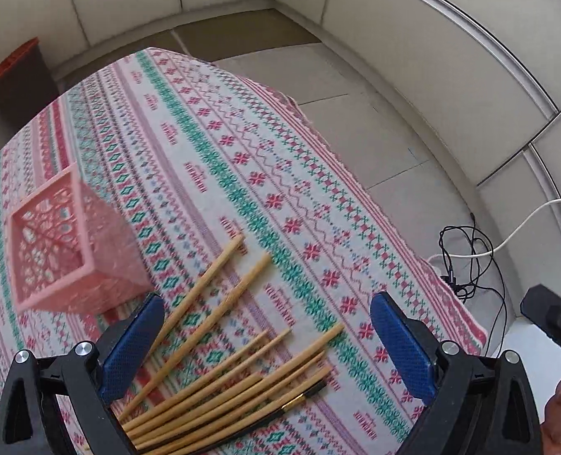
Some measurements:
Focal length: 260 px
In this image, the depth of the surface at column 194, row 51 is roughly 27.7 inches.
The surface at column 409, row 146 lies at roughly 25.0 inches from the camera.
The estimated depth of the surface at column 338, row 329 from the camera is 7.8 inches.
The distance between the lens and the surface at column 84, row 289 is 4.5 inches.
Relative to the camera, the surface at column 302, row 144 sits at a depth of 10.3 inches.
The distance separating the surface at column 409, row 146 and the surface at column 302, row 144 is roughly 20.7 inches.
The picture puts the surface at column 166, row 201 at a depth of 8.8 inches.
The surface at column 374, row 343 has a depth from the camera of 7.8 inches.
